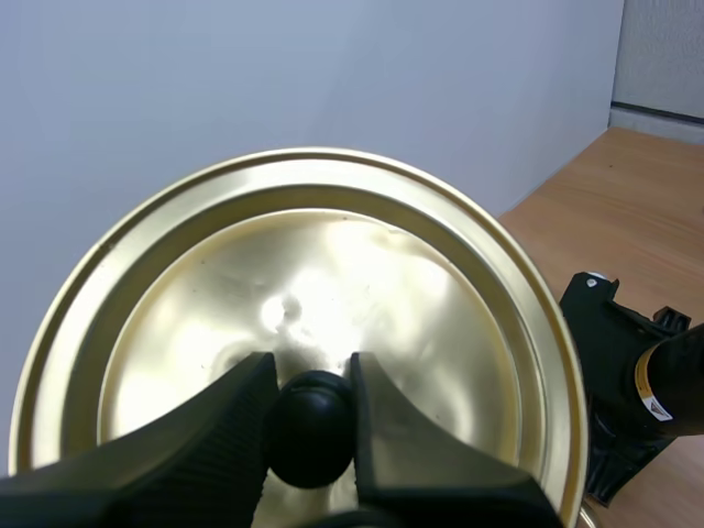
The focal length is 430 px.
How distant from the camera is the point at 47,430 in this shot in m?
0.134

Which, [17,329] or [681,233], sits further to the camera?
[681,233]

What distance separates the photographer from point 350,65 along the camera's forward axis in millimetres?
371

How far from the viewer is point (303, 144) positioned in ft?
1.245

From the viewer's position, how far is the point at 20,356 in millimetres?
318

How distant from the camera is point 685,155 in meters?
0.604

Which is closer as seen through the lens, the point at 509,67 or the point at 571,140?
the point at 509,67

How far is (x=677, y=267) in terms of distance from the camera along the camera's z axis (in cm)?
48.9

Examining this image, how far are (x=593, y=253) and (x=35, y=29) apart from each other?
0.574 m

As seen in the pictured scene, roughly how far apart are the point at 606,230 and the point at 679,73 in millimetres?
250

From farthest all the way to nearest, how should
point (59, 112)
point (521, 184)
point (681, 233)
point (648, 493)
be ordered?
point (521, 184)
point (681, 233)
point (648, 493)
point (59, 112)

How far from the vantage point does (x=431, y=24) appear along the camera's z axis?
40.2 centimetres

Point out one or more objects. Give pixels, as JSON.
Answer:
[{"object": "round brass-coloured metal lid", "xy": [330, 275]}]

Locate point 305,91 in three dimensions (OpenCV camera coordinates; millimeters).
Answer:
(-46, -144, 358)

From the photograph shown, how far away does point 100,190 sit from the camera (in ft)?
0.983

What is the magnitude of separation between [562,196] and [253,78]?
1.561ft

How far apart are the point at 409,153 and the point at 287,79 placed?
16.4 centimetres

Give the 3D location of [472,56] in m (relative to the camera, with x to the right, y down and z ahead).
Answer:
(0.120, -0.220, 0.452)
